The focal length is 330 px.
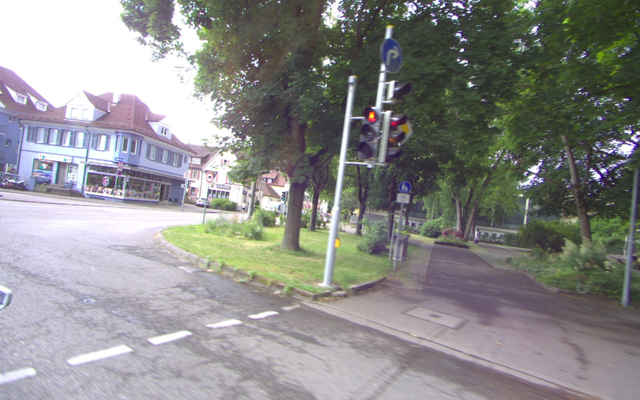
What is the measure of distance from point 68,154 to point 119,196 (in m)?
7.52

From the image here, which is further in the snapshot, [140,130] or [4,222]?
[140,130]

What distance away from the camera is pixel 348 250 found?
612 inches

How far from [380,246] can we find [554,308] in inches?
298

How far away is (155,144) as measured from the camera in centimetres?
3736

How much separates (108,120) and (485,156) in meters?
39.2

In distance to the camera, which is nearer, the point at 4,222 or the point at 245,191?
the point at 4,222

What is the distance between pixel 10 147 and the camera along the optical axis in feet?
131

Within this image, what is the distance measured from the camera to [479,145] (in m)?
7.92

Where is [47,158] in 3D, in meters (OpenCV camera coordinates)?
(-29.02, -5.14, 34.87)

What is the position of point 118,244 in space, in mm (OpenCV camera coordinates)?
(-5610, 937, 9109)

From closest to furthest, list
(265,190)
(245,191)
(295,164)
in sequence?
1. (295,164)
2. (245,191)
3. (265,190)

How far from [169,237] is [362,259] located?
693cm

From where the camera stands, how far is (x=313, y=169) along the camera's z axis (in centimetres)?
985

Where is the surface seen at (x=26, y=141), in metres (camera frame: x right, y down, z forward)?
(-31.91, -7.09, 35.64)

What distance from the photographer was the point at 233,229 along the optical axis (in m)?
15.7

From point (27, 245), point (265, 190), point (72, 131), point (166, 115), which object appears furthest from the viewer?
point (265, 190)

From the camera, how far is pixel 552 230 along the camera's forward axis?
3485 cm

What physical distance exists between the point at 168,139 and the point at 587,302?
4178 centimetres

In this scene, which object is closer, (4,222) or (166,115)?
(4,222)

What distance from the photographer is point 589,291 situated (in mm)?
10080

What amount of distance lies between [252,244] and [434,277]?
6856mm

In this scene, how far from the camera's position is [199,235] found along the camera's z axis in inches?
545
